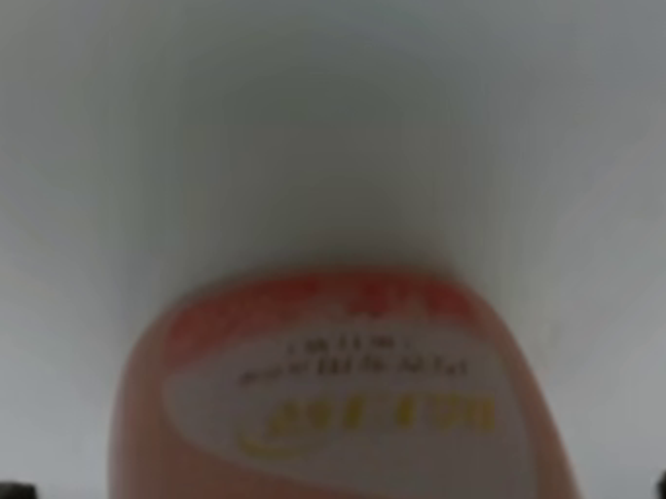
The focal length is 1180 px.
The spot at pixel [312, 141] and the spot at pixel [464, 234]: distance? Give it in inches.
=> 0.8
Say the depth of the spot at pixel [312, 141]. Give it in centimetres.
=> 13.1
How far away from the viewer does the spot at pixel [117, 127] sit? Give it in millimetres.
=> 128
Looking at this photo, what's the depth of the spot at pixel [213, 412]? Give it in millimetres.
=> 122
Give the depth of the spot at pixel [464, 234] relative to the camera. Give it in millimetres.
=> 138
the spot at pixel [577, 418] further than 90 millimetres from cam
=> yes
